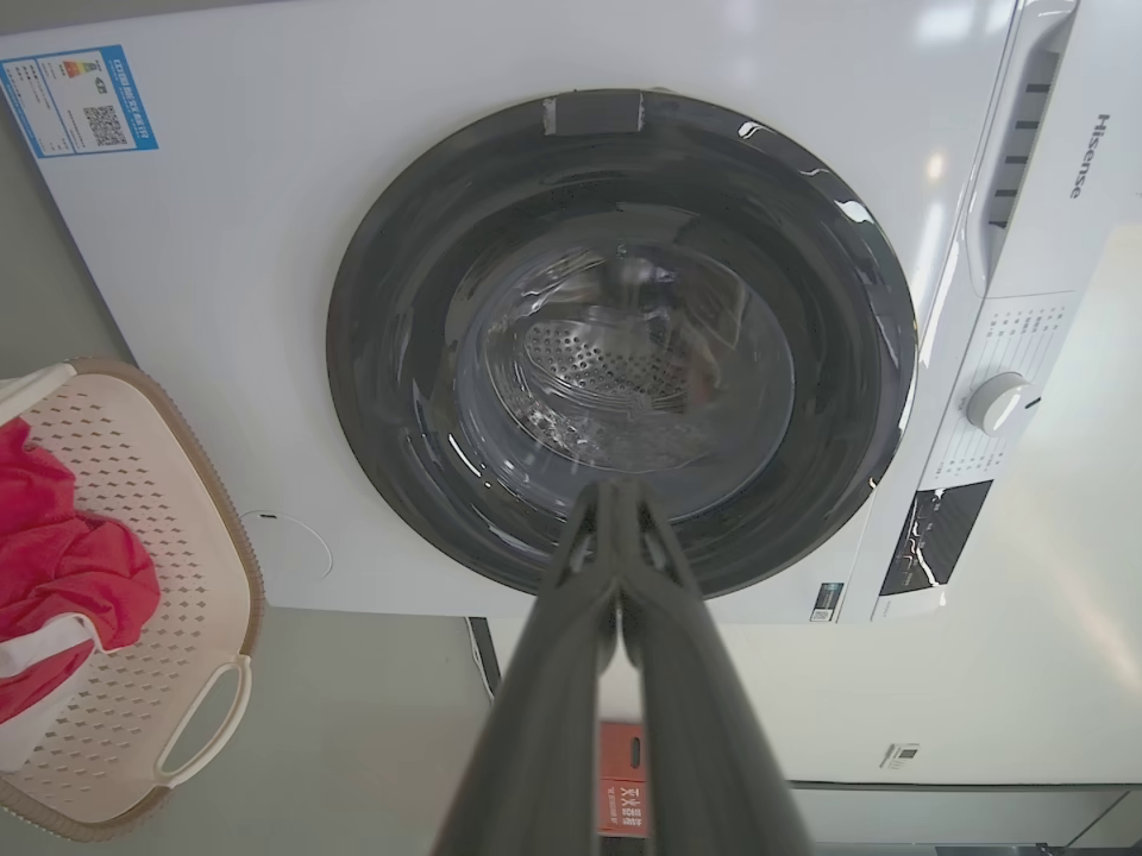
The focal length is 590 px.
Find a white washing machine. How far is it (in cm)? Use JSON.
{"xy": [527, 247], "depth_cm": 48.9}
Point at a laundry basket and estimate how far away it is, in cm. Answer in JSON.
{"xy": [99, 776], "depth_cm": 43.0}
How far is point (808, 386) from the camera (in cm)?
53.3
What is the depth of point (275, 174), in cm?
46.0
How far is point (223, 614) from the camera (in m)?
0.544
